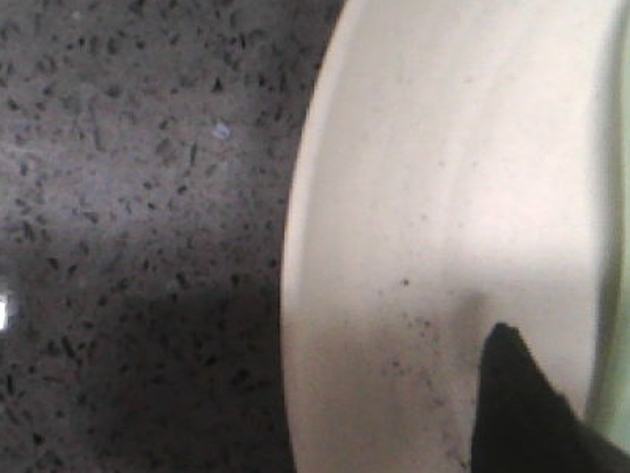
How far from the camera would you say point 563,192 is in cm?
14.6

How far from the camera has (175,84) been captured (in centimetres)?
13.9

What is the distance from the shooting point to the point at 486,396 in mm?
112

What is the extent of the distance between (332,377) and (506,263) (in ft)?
0.138

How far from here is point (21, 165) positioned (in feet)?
0.449

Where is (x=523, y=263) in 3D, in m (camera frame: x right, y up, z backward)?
(0.038, -0.005, -0.146)

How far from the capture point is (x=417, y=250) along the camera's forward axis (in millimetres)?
139

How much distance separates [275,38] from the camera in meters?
0.141

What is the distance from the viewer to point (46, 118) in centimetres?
13.7

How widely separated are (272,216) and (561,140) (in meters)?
0.054

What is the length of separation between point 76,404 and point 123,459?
14 mm

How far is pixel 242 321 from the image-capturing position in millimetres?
143

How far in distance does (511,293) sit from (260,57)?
0.207 ft

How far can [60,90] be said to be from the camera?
0.449ft

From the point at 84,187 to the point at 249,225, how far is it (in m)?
0.031

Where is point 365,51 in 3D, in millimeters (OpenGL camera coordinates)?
(7, 28, -118)

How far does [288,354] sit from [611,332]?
0.217 feet

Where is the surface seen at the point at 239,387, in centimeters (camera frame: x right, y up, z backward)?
(-1.4, -2.8, -14.3)
